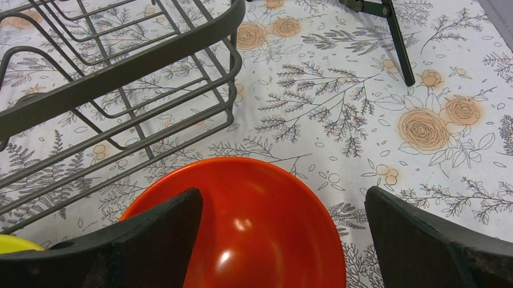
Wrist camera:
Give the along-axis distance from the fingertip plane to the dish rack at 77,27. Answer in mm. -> 197
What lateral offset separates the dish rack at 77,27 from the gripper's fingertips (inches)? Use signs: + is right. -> -8.0
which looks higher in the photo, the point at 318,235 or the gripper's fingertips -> The gripper's fingertips.
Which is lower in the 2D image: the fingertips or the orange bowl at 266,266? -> The orange bowl at 266,266.
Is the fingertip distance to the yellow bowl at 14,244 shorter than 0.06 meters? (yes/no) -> No.
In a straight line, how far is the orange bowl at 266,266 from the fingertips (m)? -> 0.047
